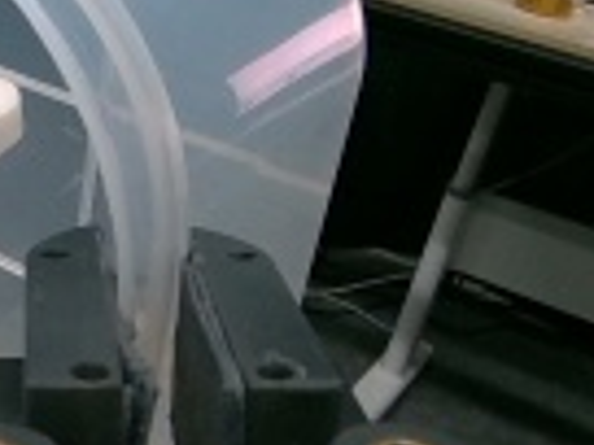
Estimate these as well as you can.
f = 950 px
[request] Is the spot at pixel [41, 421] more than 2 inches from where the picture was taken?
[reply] Yep
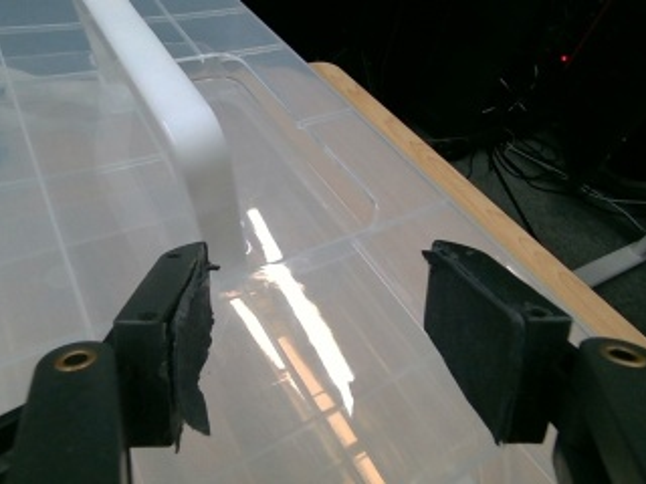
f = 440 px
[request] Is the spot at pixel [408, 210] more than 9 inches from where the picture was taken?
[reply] Yep
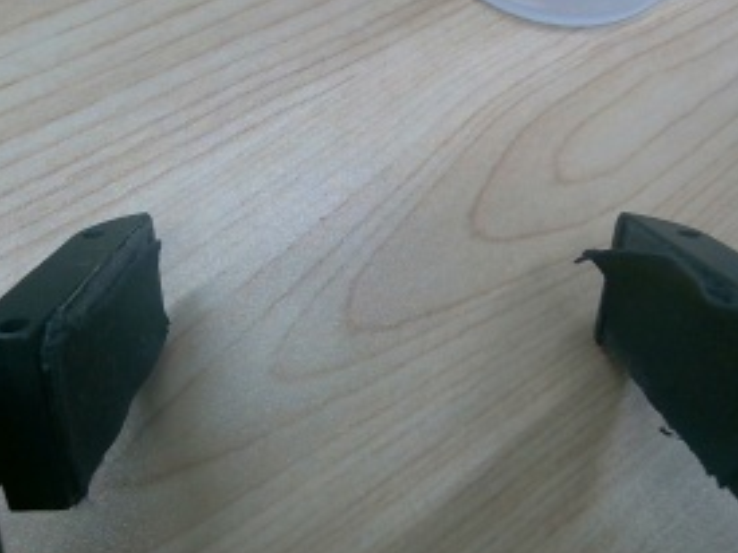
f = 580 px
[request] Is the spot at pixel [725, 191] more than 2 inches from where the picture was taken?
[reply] Yep
